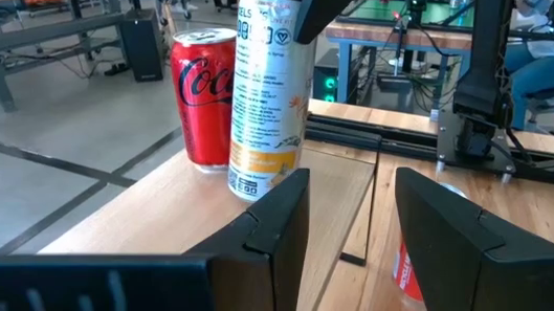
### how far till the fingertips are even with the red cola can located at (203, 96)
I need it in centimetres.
18.5cm.

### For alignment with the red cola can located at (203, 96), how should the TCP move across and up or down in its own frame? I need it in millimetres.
Left by 115mm; down by 20mm.

